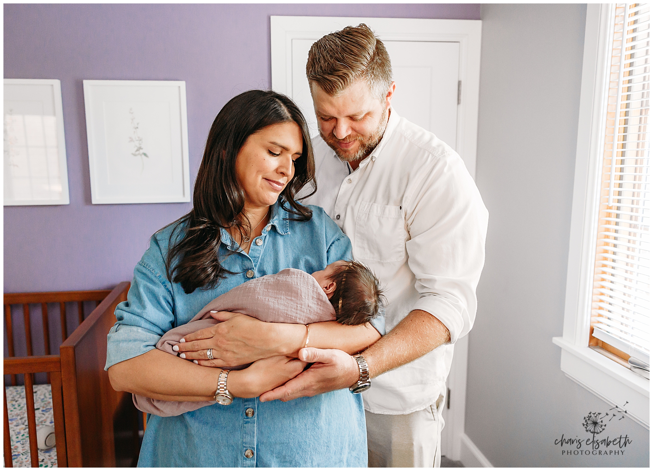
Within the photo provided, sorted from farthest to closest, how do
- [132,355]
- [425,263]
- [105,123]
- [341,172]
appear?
1. [105,123]
2. [341,172]
3. [425,263]
4. [132,355]

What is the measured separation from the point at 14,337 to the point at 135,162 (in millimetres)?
1189

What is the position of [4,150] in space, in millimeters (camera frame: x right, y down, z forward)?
(-1676, -443, 2193)

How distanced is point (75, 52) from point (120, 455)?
1.99m

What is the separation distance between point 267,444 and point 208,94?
1868 mm

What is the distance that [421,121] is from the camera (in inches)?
93.5

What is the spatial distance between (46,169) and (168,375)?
186 cm

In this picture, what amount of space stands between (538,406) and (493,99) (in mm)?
1492

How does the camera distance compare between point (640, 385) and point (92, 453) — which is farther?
point (92, 453)

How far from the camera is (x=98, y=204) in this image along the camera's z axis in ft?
7.55

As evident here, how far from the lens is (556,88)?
1.69 meters

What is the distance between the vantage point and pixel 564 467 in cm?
163

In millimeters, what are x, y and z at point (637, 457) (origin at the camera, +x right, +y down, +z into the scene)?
(967, 692, 1312)

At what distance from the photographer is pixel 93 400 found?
164 cm

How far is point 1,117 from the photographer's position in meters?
1.64

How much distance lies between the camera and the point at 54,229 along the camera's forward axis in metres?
2.29

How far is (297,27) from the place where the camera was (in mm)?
2225

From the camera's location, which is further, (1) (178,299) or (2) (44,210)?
(2) (44,210)

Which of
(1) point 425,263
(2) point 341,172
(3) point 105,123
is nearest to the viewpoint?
(1) point 425,263

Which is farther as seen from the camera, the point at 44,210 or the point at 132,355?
the point at 44,210

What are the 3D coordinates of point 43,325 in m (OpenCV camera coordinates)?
(-1.57, 0.50, 2.33)

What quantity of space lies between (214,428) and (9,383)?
1.96 metres

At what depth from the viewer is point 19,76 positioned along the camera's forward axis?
2.15 meters
